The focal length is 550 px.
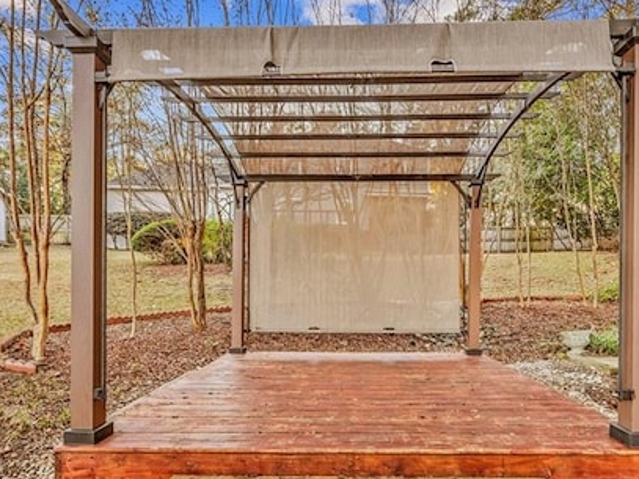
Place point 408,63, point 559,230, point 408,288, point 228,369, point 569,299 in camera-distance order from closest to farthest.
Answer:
point 408,63, point 228,369, point 408,288, point 569,299, point 559,230

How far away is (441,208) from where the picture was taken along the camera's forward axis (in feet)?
16.8

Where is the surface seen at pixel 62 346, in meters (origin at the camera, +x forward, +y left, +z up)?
(5.74, 2.66, -1.12)

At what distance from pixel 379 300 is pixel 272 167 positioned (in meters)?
1.59

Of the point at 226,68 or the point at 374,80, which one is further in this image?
the point at 374,80

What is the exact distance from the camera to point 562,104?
7736 millimetres

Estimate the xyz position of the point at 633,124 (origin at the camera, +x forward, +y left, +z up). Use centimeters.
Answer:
(241, -141, 51)

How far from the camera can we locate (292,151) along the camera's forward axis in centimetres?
486

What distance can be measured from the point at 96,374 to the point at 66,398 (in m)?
2.15

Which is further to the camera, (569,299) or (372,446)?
(569,299)

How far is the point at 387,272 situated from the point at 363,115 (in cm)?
164

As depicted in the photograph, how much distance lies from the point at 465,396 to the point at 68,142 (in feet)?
16.6

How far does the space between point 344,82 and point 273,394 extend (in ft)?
6.55

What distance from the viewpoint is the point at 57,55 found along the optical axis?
5.35 m

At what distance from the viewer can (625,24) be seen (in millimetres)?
2376

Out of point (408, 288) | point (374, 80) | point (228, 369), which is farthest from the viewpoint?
point (408, 288)

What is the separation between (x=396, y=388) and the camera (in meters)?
3.57

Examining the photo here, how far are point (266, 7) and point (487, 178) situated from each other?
304 centimetres

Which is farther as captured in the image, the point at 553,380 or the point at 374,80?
the point at 553,380

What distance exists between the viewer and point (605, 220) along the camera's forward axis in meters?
12.0

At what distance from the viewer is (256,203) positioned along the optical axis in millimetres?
5181

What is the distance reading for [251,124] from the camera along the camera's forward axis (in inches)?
174

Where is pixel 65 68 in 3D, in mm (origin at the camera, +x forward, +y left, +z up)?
(5485, 2428, 1629)
